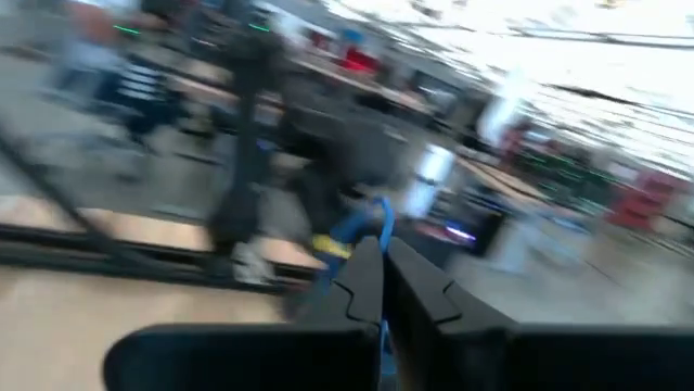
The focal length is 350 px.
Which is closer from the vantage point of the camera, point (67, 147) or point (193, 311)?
point (193, 311)

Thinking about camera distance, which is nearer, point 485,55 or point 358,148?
point 358,148

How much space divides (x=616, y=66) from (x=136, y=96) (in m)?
4.861

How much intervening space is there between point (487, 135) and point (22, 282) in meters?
4.431

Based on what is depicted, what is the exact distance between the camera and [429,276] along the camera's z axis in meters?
0.075

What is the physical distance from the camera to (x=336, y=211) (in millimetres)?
354

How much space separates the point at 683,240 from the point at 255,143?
562.3 cm

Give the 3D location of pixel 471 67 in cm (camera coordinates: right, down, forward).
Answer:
(160.0, -159.6, 443.9)

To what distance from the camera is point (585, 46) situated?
3947 millimetres

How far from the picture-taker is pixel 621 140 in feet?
13.007

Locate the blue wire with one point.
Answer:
(386, 226)

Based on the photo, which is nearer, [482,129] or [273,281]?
[273,281]

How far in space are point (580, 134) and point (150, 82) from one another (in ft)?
14.578

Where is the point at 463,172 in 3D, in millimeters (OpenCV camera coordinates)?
(1204, -214, 3569)

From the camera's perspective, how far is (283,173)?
1.272ft

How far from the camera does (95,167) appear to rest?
239.5 centimetres

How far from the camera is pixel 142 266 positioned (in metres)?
0.538

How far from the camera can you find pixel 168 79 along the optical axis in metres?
2.600
